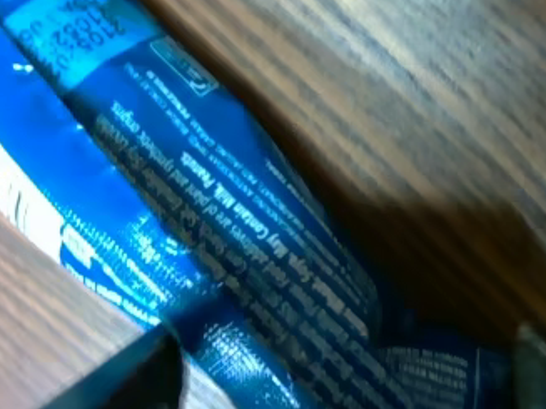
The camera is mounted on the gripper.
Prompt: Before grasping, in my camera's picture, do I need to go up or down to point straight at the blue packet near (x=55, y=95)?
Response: Pointing the TCP at the blue packet means moving it in the image up.

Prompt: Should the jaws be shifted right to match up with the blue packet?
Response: No.

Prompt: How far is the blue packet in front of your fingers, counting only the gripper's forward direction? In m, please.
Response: The forward distance from the fingertips along the gripper's axis to the blue packet is 0.021m.

